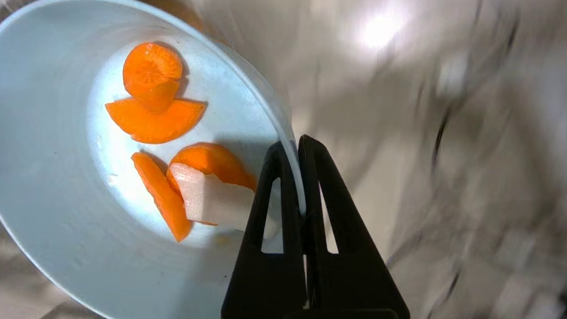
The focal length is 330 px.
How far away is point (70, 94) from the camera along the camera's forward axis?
0.12 m

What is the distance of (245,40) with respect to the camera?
0.676 ft

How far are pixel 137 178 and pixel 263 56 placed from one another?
10.8 cm

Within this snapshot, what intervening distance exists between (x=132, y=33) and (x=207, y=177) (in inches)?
2.27

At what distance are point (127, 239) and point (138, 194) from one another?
0.068ft

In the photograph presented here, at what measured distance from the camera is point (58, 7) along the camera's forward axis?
3.39 inches

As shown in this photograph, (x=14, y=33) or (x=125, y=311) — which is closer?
(x=14, y=33)

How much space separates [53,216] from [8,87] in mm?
53

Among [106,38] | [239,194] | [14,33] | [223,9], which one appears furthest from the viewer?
[223,9]

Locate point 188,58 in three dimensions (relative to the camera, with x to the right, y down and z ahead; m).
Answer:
(-0.034, -0.036, 0.119)

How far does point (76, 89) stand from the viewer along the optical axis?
0.12 m

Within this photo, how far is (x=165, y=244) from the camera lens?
15.2cm

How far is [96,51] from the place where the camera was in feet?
0.37

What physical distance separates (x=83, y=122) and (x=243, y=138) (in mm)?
67

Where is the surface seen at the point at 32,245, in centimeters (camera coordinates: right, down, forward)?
(-9.4, 3.3, 12.0)

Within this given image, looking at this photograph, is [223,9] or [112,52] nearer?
[112,52]

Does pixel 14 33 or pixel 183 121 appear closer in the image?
pixel 14 33

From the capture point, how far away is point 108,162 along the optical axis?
0.14 m

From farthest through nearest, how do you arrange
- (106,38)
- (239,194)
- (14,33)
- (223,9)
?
(223,9)
(239,194)
(106,38)
(14,33)

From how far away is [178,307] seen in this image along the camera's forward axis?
0.13 m

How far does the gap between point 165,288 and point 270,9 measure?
159 mm

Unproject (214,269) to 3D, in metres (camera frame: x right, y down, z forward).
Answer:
(-0.031, 0.050, 0.148)

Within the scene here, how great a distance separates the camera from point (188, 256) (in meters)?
0.15
